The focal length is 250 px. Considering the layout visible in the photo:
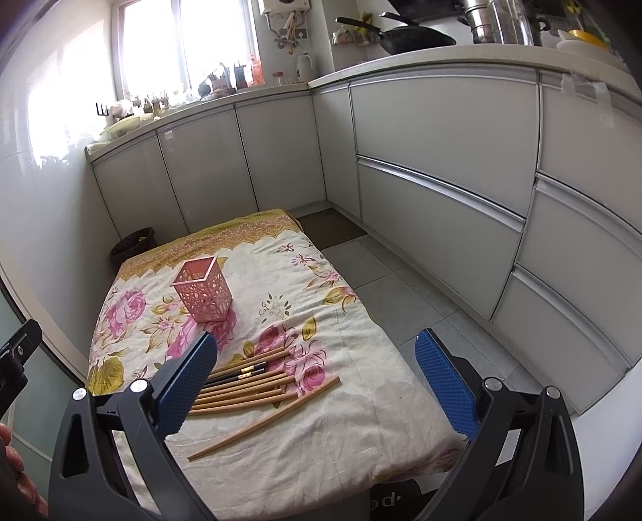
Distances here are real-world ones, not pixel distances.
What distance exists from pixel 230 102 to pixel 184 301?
3.376 ft

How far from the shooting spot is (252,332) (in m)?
0.401

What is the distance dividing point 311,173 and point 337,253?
0.516 metres

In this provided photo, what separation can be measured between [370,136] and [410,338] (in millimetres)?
713

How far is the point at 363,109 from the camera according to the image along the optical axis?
0.773m

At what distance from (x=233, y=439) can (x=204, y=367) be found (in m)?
0.237

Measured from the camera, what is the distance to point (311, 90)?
105.3 centimetres

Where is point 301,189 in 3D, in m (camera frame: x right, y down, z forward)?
(-0.085, -0.426, 1.353)

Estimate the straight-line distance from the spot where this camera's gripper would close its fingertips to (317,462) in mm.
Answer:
206

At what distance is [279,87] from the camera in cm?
99.3

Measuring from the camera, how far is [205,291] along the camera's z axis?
38.9 centimetres

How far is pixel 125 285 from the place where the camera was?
563 millimetres

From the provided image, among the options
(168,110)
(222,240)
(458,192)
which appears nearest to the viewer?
(458,192)

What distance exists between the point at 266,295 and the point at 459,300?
60.0cm

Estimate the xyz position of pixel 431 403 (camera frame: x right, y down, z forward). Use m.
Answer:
(0.142, 0.172, 0.249)

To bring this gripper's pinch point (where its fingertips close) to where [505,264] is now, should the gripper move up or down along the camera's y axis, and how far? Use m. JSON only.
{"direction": "up", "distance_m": 0.039}

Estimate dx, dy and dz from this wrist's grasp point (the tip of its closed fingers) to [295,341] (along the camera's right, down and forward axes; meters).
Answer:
(-0.033, 0.083, 0.244)

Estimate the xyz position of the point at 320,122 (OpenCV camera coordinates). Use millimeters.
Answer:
(21, -736, 1121)

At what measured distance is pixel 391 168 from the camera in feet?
2.572

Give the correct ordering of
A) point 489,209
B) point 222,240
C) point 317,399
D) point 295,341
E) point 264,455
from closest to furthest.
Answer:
point 264,455 → point 317,399 → point 295,341 → point 489,209 → point 222,240

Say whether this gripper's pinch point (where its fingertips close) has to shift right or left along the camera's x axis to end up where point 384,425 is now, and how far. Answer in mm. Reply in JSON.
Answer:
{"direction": "right", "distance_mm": 79}

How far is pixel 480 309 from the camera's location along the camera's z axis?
600 millimetres

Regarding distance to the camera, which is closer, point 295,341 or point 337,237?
point 295,341

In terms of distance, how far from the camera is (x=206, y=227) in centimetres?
122.9

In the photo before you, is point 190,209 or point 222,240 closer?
point 222,240

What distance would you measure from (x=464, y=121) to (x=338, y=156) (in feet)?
2.412

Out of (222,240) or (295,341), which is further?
(222,240)
